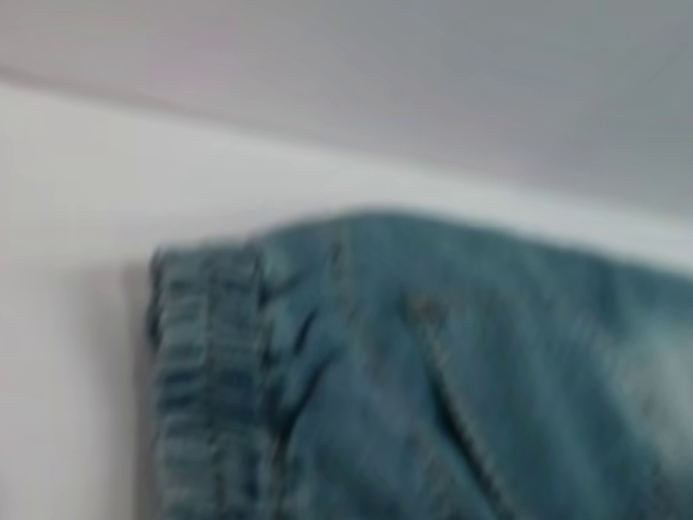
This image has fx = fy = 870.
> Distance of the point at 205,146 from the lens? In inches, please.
14.6 in
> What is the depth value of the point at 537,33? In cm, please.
40.6 cm
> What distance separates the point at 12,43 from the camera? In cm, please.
33.7 cm
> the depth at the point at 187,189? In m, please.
0.353 m
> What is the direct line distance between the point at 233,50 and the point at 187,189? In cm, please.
6.4 cm
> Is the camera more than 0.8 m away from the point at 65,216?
nope
